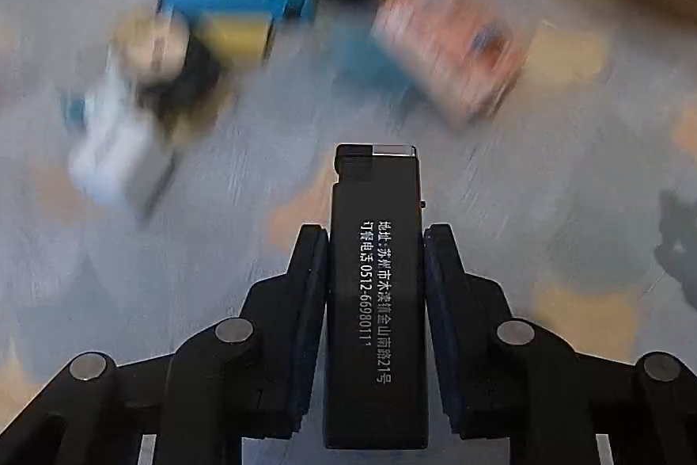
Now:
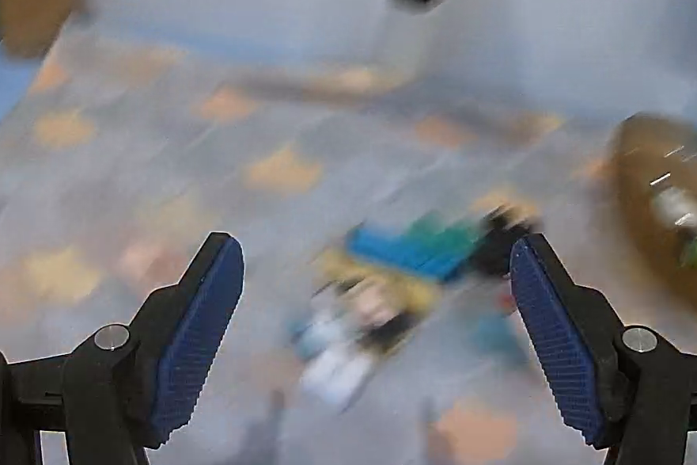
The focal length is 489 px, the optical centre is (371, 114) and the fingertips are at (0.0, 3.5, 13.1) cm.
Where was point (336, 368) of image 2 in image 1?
[107, 142]
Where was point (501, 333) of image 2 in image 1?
[377, 62]
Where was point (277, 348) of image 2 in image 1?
[60, 147]
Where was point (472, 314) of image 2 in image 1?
[334, 51]
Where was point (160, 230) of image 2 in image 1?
out of view
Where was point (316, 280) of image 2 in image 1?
[106, 51]
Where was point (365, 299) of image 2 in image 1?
[134, 43]
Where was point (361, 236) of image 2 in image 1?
out of view
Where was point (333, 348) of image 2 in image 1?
[107, 120]
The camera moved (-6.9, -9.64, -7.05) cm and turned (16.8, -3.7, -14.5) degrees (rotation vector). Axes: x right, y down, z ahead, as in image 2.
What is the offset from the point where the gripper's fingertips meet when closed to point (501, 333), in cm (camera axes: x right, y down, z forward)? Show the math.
Same point in image 1: (377, 62)
Lens distortion: too large to triangulate
Depth ≈ 28.7 cm
Right of the camera ≈ 8.4 cm
Down from the camera ≈ 14.2 cm
From the fingertips = (right, down, depth) − fingertips = (8.4, 14.2, 28.7) − (0.0, 3.5, 13.1) = (8.4, 10.7, 15.6) cm
Would closing now pinch that exact spot? no
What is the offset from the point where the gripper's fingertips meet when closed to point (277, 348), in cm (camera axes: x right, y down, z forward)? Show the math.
Same point in image 1: (60, 147)
Lens distortion: too large to triangulate
Depth ≈ 24.7 cm
Right of the camera ≈ -5.3 cm
Down from the camera ≈ 13.1 cm
From the fingertips = (right, down, depth) − fingertips = (-5.3, 13.1, 24.7) − (0.0, 3.5, 13.1) = (-5.3, 9.6, 11.6) cm
Would closing now pinch that exact spot? no
